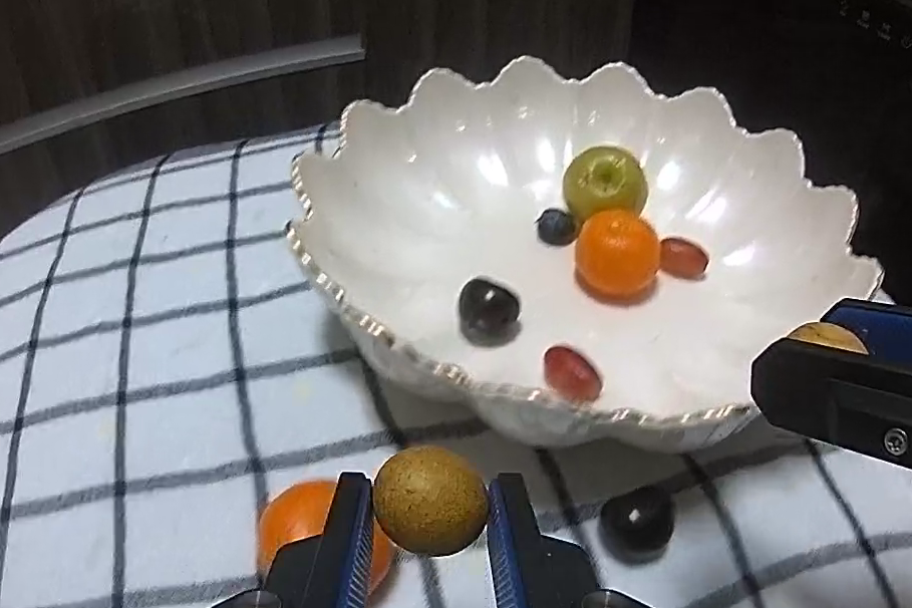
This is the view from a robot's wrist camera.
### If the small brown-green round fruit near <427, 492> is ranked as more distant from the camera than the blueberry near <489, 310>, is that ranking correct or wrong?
wrong

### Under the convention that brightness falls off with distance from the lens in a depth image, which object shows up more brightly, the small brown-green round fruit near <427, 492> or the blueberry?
the small brown-green round fruit

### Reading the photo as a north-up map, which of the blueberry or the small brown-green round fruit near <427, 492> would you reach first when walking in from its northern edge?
the blueberry

